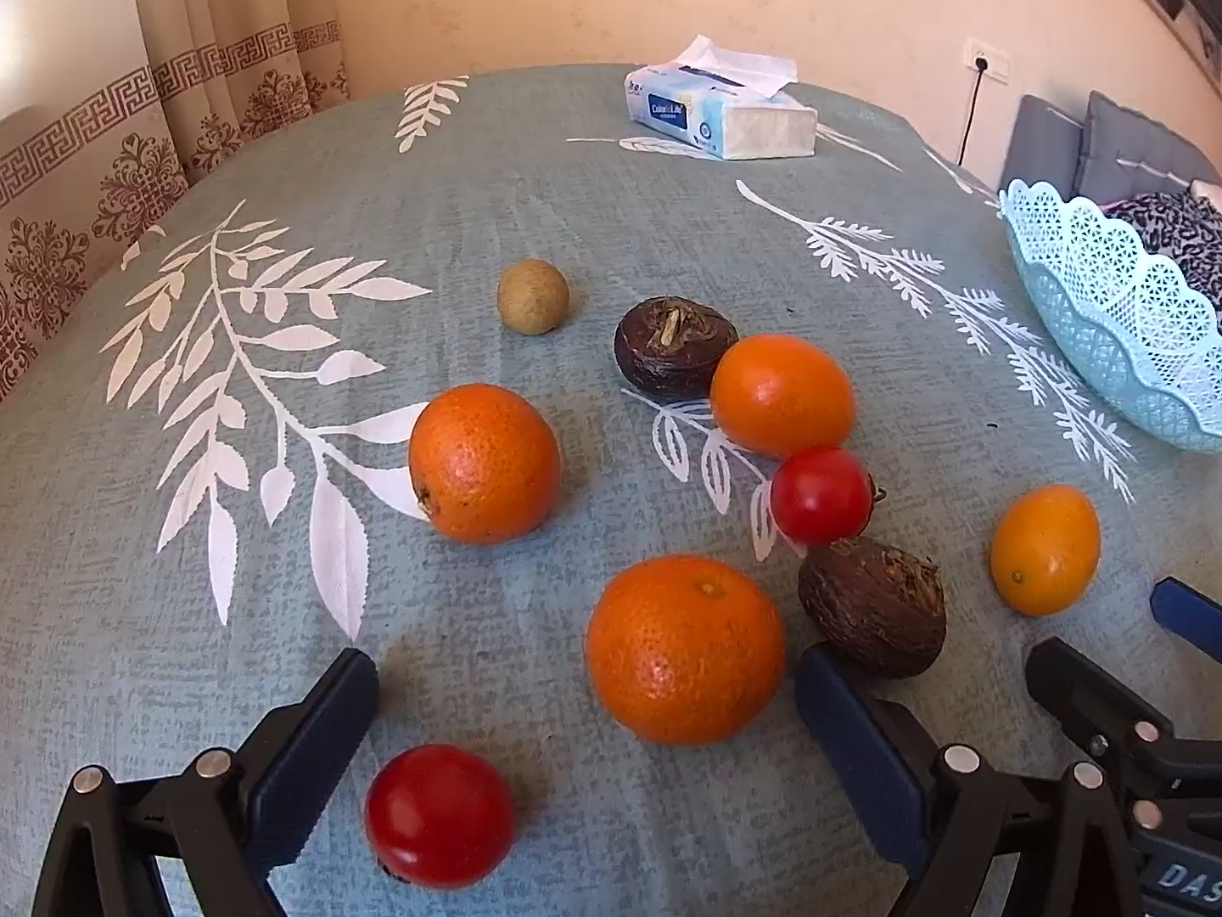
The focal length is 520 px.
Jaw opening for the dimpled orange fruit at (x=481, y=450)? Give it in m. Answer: 0.035 m
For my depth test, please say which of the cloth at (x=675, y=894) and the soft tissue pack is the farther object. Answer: the soft tissue pack
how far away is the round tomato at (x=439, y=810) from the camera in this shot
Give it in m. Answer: 0.076 m
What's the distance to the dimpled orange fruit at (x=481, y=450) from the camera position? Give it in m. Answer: 0.112 m
